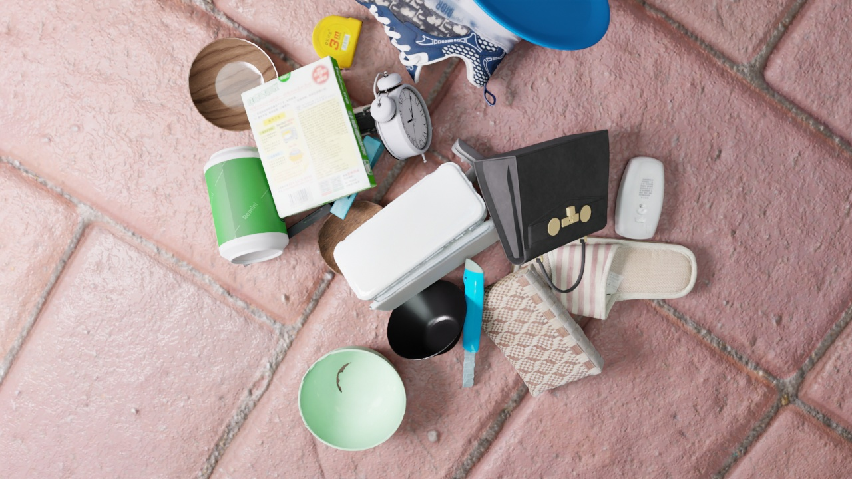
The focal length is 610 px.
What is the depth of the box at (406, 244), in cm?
82.0
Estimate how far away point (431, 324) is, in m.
0.83
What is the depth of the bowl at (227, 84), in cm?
81.1
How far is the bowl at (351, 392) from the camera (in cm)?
87.2
